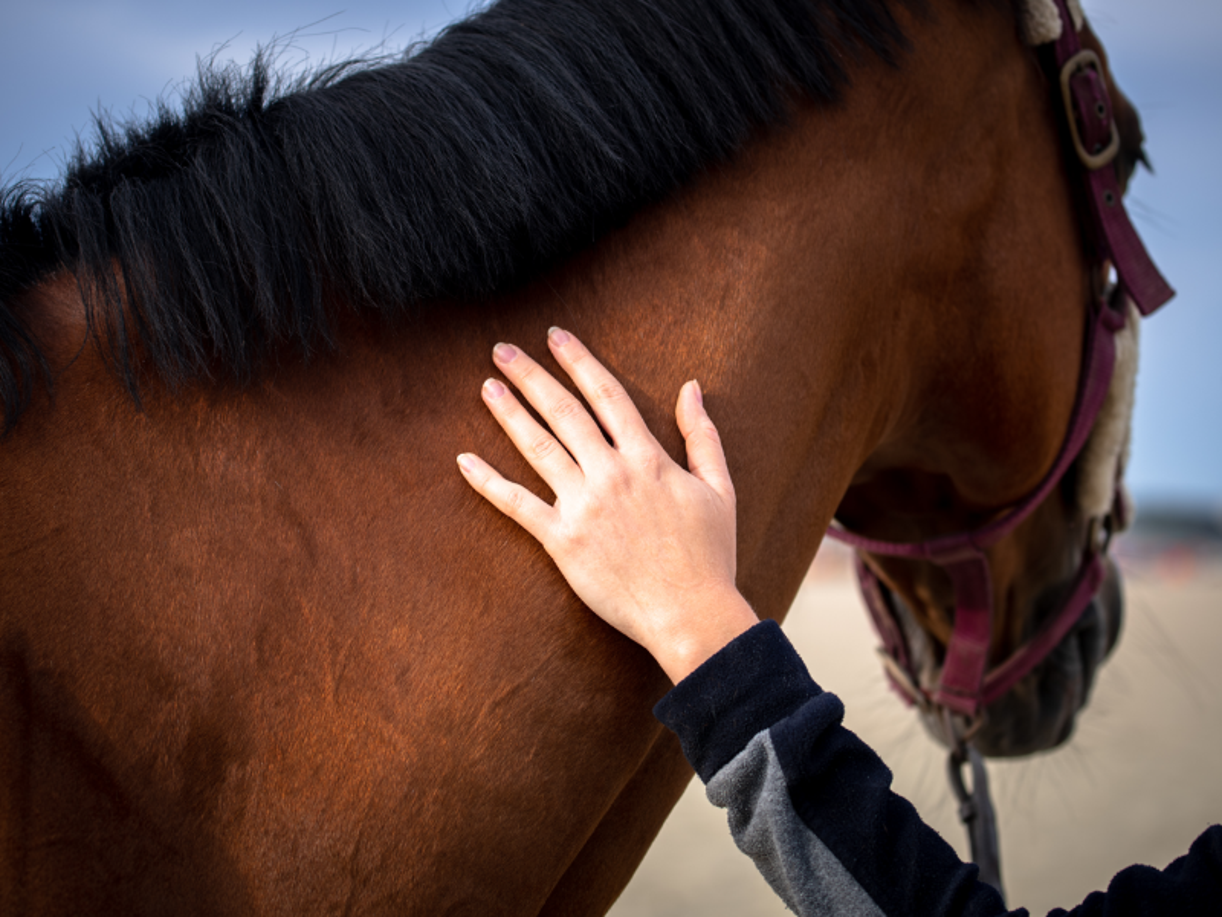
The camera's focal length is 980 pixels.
For this image, determine the depth of the metal buckle at column 1070, row 110. (Unit: centimeters) Digits only. 52.7
Guess the length of the metal buckle at column 1070, row 110. (Unit: centimeters) Digits only. 6.2
Actual length of the halter buckle at column 1097, row 109, please. (Unit: centimeters) Digits only. 6.4
